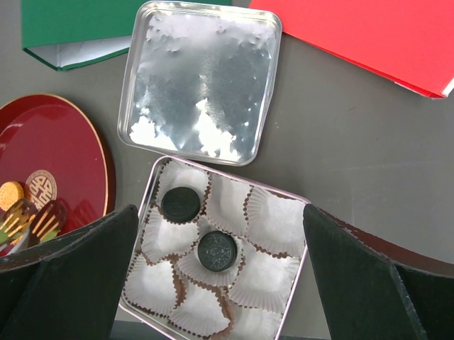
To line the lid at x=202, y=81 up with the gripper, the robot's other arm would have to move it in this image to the right.
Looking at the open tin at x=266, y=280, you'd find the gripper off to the left in this shot.
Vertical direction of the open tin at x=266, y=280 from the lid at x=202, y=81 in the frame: down
